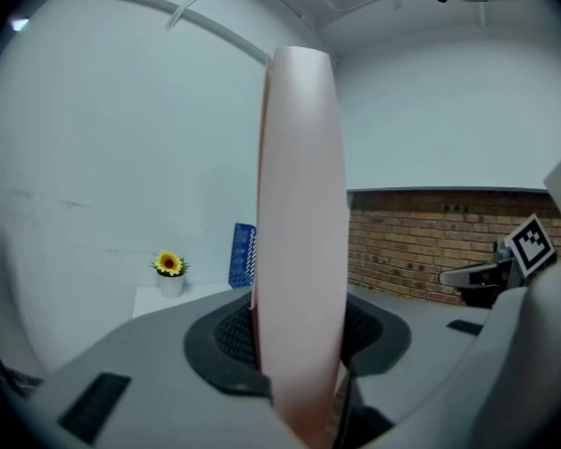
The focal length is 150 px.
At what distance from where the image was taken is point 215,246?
0.693 meters

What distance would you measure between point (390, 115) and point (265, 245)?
1.372 metres

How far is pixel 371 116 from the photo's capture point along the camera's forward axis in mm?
912

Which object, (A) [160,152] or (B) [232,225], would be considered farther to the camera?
(B) [232,225]

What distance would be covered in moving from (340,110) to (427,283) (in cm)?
156.7

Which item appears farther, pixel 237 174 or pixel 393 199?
pixel 393 199

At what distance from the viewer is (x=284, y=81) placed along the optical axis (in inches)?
3.04

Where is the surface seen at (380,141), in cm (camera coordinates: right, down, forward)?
(72.8, -60.2, 87.9)

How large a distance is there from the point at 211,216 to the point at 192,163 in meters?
0.250

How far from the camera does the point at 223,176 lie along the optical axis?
680mm

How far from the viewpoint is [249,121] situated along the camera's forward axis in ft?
2.350

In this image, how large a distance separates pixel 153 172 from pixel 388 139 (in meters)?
1.384

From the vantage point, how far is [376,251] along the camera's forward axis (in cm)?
101.3

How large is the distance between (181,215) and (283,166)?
0.659 meters

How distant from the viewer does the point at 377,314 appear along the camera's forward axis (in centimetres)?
6.2

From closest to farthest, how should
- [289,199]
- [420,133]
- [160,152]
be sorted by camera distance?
1. [289,199]
2. [160,152]
3. [420,133]

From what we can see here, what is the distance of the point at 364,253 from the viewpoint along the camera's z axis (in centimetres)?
108.5

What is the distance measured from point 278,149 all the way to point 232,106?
2.749 ft

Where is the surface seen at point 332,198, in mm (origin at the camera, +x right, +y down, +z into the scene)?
(28, -14, 78)

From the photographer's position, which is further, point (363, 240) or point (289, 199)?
point (363, 240)

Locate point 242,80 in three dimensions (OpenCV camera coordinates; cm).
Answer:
(-23.5, -81.1, 63.7)

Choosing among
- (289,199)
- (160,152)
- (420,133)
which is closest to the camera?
(289,199)

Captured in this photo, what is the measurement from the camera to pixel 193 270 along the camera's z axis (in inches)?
25.10
